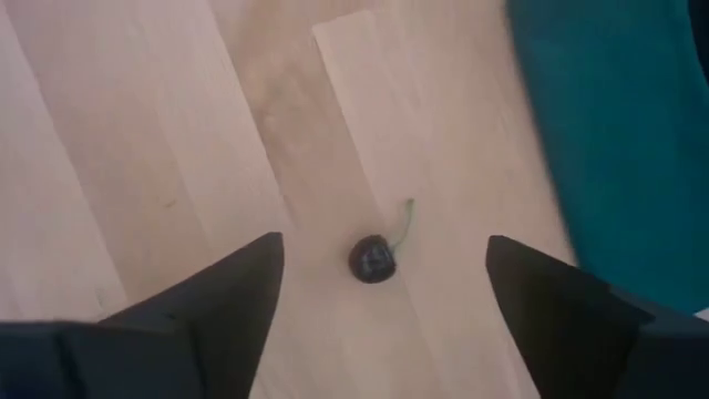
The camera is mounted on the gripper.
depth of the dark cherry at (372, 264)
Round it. From where the picture was taken, the dark cherry at (372, 264) is about 19 cm away.
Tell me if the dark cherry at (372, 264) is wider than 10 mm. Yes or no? yes
